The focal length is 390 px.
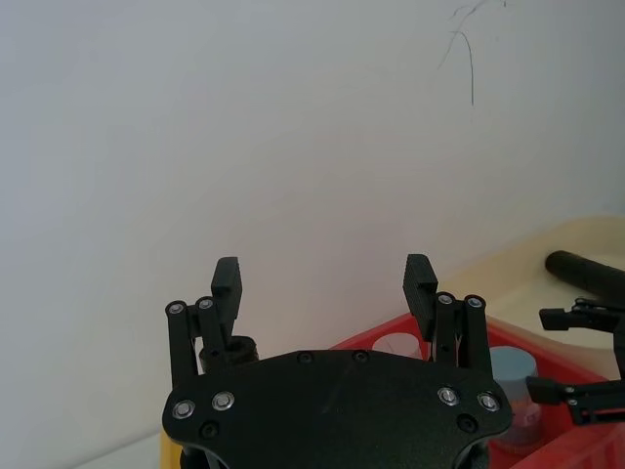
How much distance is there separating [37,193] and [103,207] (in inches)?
2.21

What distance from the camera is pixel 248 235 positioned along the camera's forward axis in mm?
447

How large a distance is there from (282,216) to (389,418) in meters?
0.366

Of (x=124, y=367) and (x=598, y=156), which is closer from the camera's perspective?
(x=124, y=367)

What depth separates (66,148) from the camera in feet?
1.169

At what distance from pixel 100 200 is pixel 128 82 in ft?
0.387

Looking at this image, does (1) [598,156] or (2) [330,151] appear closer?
(2) [330,151]

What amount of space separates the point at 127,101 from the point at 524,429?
465mm

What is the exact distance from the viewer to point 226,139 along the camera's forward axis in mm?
405

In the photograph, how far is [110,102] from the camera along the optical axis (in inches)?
14.09

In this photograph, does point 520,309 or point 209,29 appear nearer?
point 209,29

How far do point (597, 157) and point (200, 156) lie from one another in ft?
2.162

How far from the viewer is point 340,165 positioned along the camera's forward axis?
0.465 m

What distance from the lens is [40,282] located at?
15.18 inches

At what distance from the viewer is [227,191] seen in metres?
0.422

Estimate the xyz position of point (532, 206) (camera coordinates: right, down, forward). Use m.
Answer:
(0.365, -0.048, 0.630)

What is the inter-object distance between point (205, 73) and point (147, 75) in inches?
2.12

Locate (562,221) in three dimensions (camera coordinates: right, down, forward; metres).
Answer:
(0.433, -0.025, 0.659)

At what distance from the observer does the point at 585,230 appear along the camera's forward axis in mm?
647

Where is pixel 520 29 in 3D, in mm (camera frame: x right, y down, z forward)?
(287, -284, 523)

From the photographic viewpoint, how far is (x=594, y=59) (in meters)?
0.596
